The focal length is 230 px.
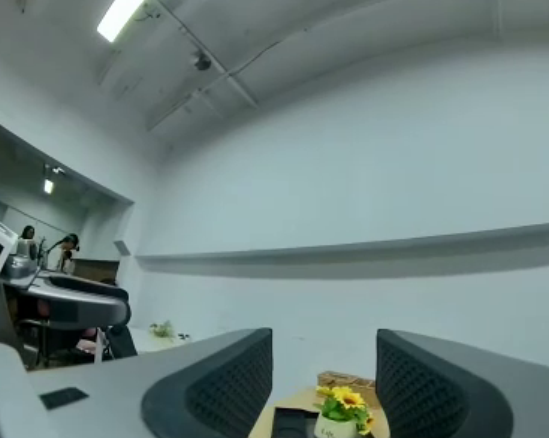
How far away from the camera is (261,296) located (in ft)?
4.823

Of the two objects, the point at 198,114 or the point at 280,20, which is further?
the point at 198,114

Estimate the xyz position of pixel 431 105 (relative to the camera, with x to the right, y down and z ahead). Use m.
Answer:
(0.916, -0.701, 1.063)

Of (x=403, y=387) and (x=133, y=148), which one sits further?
(x=133, y=148)

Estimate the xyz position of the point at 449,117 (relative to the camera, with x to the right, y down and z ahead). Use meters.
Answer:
(0.958, -0.587, 0.964)

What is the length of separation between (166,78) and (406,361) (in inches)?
124.41

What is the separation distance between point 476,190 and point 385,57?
1.407m

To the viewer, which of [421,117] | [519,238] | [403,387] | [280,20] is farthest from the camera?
[280,20]

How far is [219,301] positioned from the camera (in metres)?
1.695

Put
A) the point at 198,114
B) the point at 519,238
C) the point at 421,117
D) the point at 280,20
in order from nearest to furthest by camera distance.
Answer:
1. the point at 519,238
2. the point at 421,117
3. the point at 280,20
4. the point at 198,114

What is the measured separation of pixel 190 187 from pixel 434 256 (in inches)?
88.21

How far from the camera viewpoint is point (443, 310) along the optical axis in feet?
2.633

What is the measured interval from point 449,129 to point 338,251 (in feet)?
3.083

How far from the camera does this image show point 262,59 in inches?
72.11

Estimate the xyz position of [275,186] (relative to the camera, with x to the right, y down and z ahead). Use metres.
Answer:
(0.007, -0.227, 1.563)

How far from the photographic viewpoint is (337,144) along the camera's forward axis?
1.384 meters

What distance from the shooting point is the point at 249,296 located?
1532 millimetres

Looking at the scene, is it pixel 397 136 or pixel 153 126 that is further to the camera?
pixel 153 126

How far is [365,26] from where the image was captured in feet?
4.414

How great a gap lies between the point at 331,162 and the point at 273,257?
0.737m

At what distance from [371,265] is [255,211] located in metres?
0.859

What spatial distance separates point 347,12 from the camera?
49.93 inches

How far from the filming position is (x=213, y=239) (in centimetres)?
175.1
